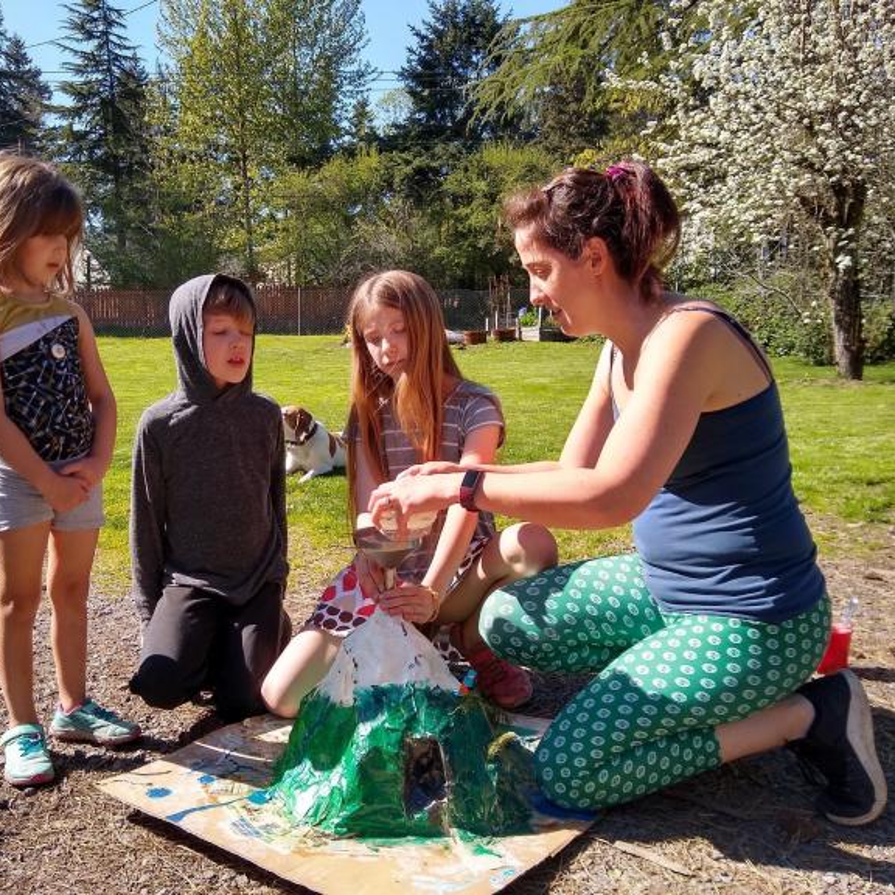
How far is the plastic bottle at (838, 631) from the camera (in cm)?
310.9
